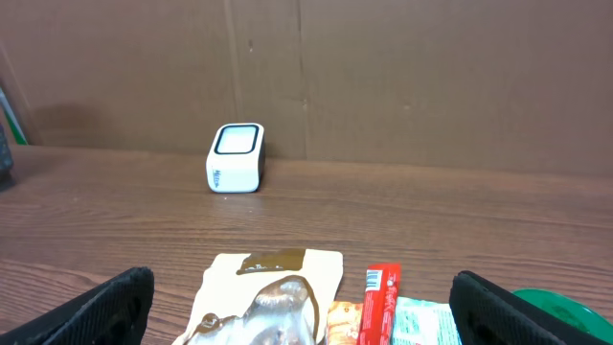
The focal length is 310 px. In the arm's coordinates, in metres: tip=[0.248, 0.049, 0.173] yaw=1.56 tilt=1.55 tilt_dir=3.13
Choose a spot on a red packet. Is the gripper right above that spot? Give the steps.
Red packet: at (384, 272)
Going straight down, the gripper lands: below the picture
Error right in the picture ≈ 0.071 m
Error up in the picture ≈ 0.156 m
Picture right, in the arm's axes = (cos(yaw), sin(yaw)) = (cos(1.56), sin(1.56)) = (0.011, 1.000)
Picture up, in the arm's axes = (-sin(yaw), cos(yaw)) = (-1.000, 0.011)
Move = error right · picture right + error up · picture up = 0.071 · (0.011, 1.000) + 0.156 · (-1.000, 0.011) = (-0.155, 0.073) m
Target = tip + move = (0.248, 0.049) + (-0.155, 0.073) = (0.093, 0.122) m
Distance to move = √((-0.155)² + 0.073²) = 0.171 m
Lined up (within 0.02 m)? 0.171 ≥ 0.02, so no
